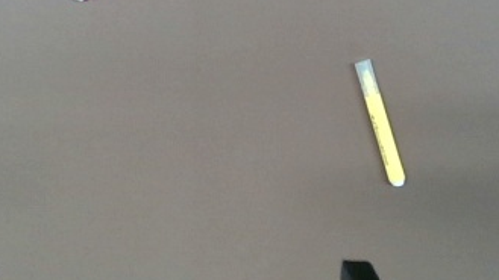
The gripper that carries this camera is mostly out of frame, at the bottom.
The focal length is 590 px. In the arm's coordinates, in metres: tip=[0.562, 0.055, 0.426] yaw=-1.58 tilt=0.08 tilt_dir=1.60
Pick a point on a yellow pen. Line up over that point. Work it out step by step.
Yellow pen: at (366, 73)
Going straight down, the gripper lands at: (233, 69)
Offset right in the image ≈ 0.130 m
Offset up in the image ≈ -0.004 m
Image right, in the arm's axes = (cos(yaw), sin(yaw)) = (cos(-1.58), sin(-1.58)) = (-0.009, -1.000)
Image up, in the arm's axes = (-sin(yaw), cos(yaw)) = (1.000, -0.009)
Move = offset right * image right + offset up * image up = 0.130 * (-0.009, -1.000) + (-0.004) * (1.000, -0.009) = (-0.005, -0.130) m
Goal = tip + move = (0.562, 0.055) + (-0.005, -0.130) = (0.557, -0.075) m
Length of the move = sqrt((-0.005)^2 + (-0.130)^2) = 0.130 m
Lined up to begin with (within 0.02 m)? 0.130 >= 0.02, so no
